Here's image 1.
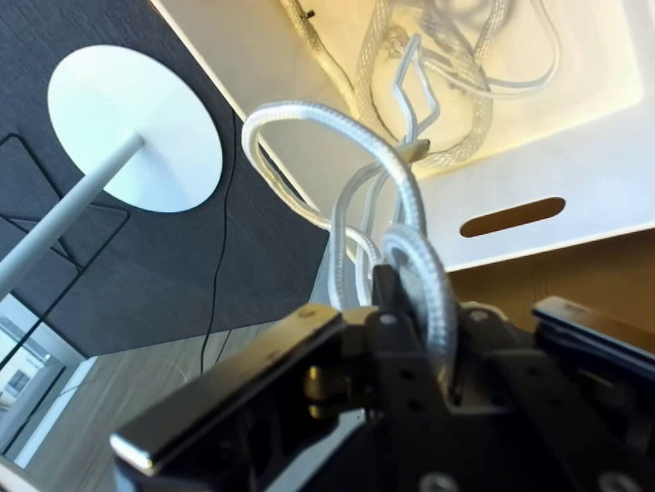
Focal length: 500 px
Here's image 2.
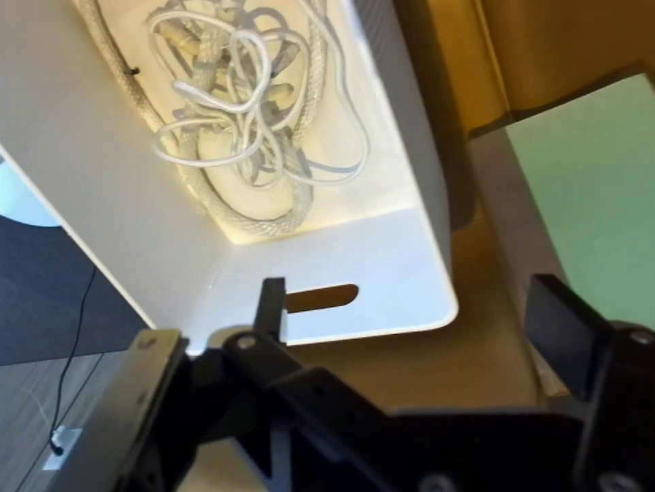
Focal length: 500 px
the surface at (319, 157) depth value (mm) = 497
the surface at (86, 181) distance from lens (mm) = 441
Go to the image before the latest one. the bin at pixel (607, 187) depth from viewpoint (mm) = 433
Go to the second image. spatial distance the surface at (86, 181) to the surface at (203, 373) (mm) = 385
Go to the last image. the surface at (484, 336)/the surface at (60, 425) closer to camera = surface at (484, 336)
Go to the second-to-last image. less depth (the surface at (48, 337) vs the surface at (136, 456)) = surface at (136, 456)
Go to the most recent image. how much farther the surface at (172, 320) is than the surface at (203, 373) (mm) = 390
